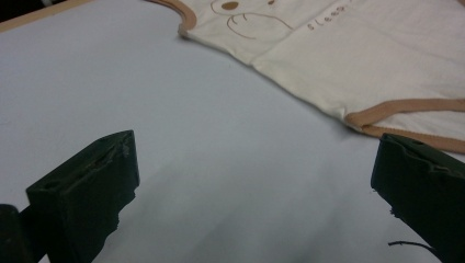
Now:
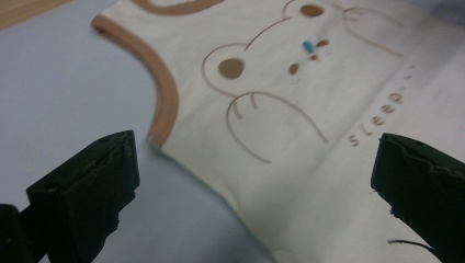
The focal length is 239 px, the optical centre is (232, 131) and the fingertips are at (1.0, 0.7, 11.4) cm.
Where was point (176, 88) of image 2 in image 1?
[194, 14]
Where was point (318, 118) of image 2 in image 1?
[287, 20]
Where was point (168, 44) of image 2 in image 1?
out of view
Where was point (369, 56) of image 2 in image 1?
out of view
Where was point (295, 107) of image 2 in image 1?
[272, 17]
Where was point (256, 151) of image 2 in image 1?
[246, 35]
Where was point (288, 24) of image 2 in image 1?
out of view
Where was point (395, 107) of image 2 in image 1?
[339, 13]
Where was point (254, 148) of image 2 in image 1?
[245, 34]
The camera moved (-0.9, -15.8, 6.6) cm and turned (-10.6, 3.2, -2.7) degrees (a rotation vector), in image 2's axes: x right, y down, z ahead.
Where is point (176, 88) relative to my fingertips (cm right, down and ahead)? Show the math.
In image 1: (194, 14)
Lens distortion: small
Corrected for the turn = (194, 14) rotated by (10.6, -3.2, 2.7) degrees = (182, -51)
Parallax in y = -51 - 88 = -139 px
Pixels from centre = -51 - 131 = -182 px
Depth = (focal length * move down - pixels from centre * move ahead) / parallax = (239 * (-15.8) - (-182) * 6.6) / (-139) = (-3776.2 - (-1201.2)) / (-139) = -2575 / (-139) = 18.5 cm
Right of the camera = (x - centre x) * depth / focal length = (176 - 232) * 18.5 / 239 = -4.3 cm
Down from the camera = (y - centre y) * depth / focal length = (88 - 131) * 18.5 / 239 = -3.3 cm
Offset = (right, down, depth) - fingertips = (-4.3, -3.3, 18.5) - (1.0, 0.7, 11.4) = (-5.3, -4.0, 7.1) cm
If I closed now, would that point be between the fingertips? no
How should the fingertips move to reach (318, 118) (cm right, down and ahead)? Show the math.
In image 1: (287, 20)
Lens distortion: small
Corrected for the turn = (287, 20) rotated by (10.6, -3.2, 2.7) degrees = (285, -35)
Parallax in y = -35 - 118 = -153 px
Pixels from centre = -35 - 131 = -166 px
Depth = (focal length * move down - pixels from centre * move ahead) / parallax = (239 * (-15.8) - (-166) * 6.6) / (-153) = (-3776.2 - (-1095.6)) / (-153) = -2680.6 / (-153) = 17.5 cm
Right of the camera = (x - centre x) * depth / focal length = (318 - 232) * 17.5 / 239 = 6.3 cm
Down from the camera = (y - centre y) * depth / focal length = (118 - 131) * 17.5 / 239 = -1.0 cm
Offset = (right, down, depth) - fingertips = (6.3, -1.0, 17.5) - (1.0, 0.7, 11.4) = (5.3, -1.7, 6.1) cm
If I closed now, would that point be between the fingertips? no
